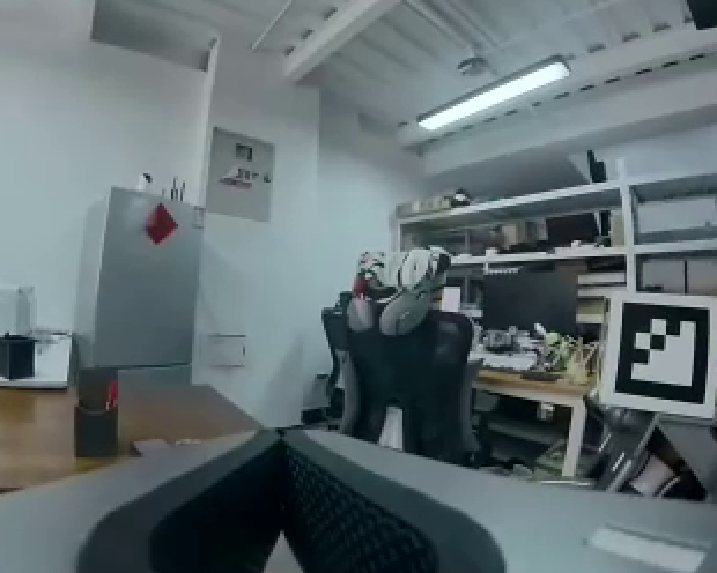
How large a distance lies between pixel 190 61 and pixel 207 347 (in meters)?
2.140

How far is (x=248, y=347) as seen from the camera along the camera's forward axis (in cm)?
225.1

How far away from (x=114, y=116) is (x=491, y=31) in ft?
8.753

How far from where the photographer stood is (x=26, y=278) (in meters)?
1.399

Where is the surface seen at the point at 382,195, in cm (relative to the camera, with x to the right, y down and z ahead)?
(25.6, -90.7, 345.0)

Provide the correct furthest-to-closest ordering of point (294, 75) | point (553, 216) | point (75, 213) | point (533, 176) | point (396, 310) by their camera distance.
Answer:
1. point (533, 176)
2. point (553, 216)
3. point (294, 75)
4. point (75, 213)
5. point (396, 310)

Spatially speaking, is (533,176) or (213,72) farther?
(533,176)

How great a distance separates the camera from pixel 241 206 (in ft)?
7.186

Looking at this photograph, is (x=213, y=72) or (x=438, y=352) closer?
(x=438, y=352)

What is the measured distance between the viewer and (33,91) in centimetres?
133.4

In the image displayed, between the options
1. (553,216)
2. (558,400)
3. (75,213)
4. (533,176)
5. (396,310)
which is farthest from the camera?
(533,176)

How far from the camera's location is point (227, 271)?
213.1cm

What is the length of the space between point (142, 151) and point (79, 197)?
1.672 feet

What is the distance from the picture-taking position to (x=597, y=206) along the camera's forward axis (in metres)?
2.589

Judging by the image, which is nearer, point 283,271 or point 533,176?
point 283,271

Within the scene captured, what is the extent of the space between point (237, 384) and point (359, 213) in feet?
6.154

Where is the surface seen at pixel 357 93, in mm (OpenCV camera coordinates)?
(42, -1791, 3005)

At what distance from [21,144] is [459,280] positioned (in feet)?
11.769

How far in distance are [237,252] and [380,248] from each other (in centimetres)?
159.8

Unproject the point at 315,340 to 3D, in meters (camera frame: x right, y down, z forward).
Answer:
(-0.335, 0.439, 2.776)

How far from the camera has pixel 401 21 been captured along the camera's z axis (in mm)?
2101

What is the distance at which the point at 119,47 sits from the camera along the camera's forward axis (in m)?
1.687

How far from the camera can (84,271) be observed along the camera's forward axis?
1487mm
